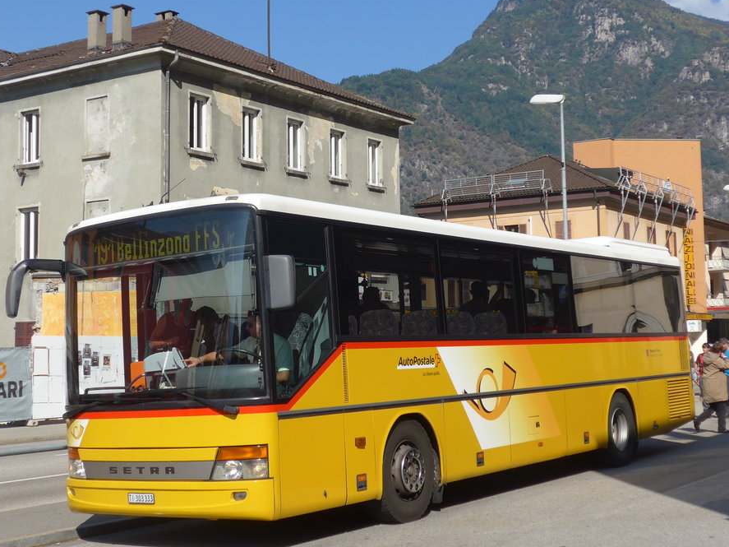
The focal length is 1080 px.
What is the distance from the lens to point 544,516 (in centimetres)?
1029

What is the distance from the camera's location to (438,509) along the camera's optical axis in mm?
11067

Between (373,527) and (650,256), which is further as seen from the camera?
(650,256)

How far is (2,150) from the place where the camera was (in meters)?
38.0

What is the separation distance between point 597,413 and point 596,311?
1330 mm

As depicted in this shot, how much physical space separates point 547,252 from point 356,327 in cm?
438

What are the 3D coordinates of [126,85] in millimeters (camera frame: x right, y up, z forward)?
(-7600, 6022, 34300)

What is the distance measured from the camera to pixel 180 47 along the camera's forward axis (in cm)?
3341

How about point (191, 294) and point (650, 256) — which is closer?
point (191, 294)

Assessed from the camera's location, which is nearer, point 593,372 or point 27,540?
point 27,540

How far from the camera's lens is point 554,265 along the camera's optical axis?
44.0 feet

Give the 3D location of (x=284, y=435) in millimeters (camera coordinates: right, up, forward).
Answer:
(-637, -1292, 8657)

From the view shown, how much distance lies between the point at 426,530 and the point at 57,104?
29770 millimetres

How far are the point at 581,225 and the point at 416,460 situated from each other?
4541 cm

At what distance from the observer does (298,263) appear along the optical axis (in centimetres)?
915

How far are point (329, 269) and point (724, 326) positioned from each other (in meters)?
70.5

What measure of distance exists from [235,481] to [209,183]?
27068mm

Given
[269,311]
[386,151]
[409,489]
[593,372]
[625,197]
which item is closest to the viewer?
[269,311]

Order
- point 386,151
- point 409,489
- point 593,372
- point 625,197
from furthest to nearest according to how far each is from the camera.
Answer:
point 625,197
point 386,151
point 593,372
point 409,489

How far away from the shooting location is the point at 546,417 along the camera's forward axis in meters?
12.8

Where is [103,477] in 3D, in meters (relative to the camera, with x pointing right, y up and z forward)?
(-2.19, -1.71, 9.10)

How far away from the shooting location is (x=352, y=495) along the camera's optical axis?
9.38 m

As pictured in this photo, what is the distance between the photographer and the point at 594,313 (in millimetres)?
14303
